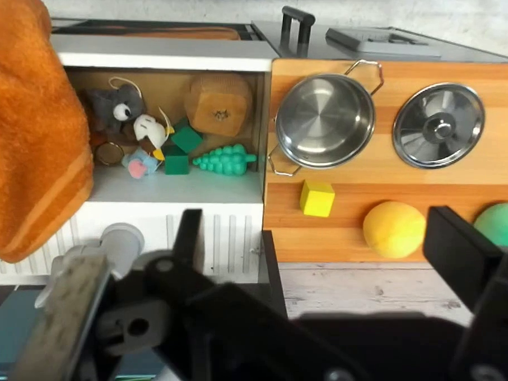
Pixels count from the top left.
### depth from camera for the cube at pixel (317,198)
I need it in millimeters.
438 mm

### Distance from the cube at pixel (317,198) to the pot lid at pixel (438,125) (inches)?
5.8 in

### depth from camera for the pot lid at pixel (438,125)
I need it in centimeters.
43.2 cm

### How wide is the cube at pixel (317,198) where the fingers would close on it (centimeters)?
3.6 cm

